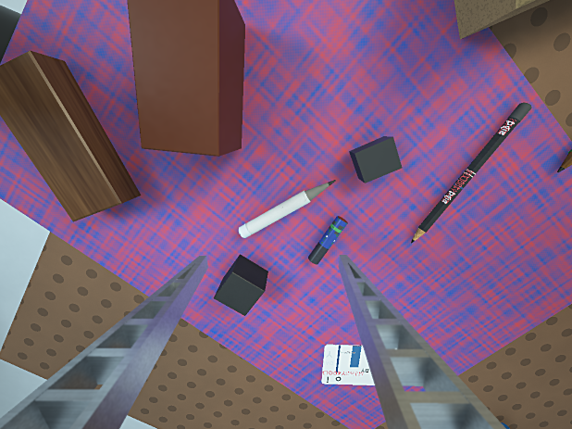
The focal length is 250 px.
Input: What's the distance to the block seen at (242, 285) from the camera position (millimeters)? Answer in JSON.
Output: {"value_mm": 192}
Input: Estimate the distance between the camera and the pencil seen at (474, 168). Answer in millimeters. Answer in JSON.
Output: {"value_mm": 180}
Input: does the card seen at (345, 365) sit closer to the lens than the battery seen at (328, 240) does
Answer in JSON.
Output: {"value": false}
